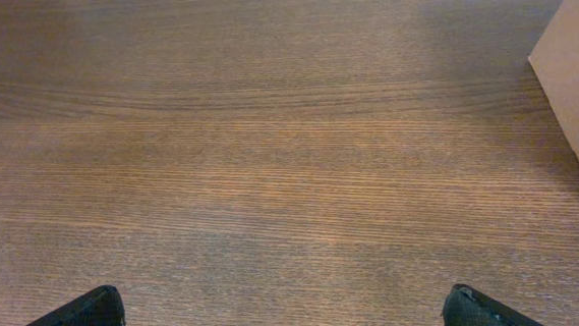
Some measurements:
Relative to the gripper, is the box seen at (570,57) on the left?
no
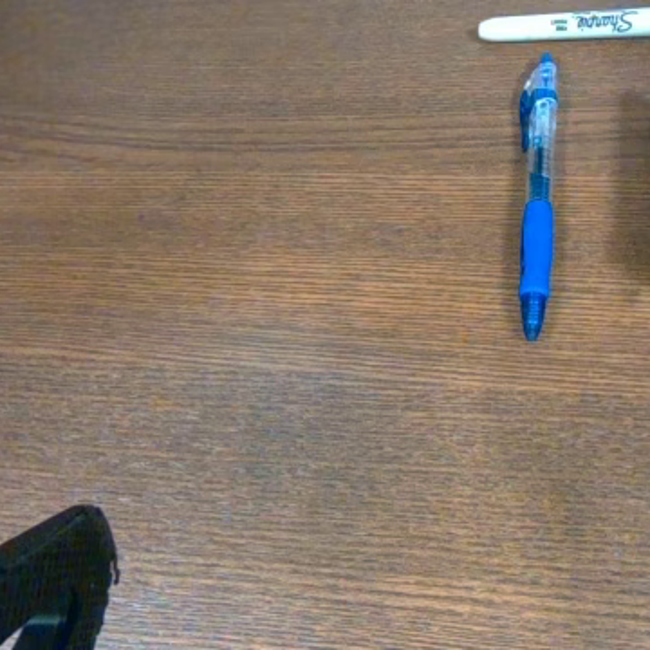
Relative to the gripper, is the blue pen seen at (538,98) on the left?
no
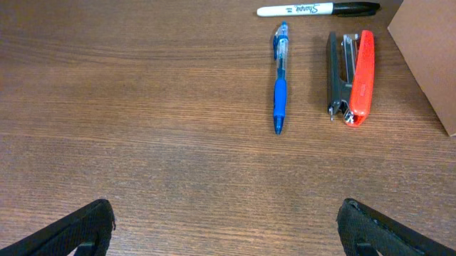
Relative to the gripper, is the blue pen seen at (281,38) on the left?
no
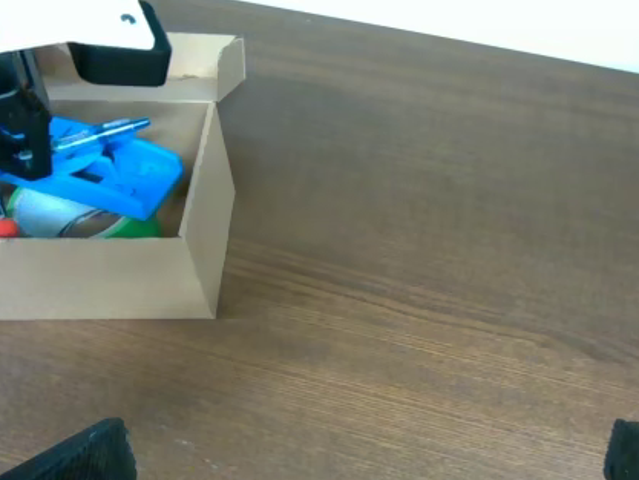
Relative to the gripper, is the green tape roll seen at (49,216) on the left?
yes
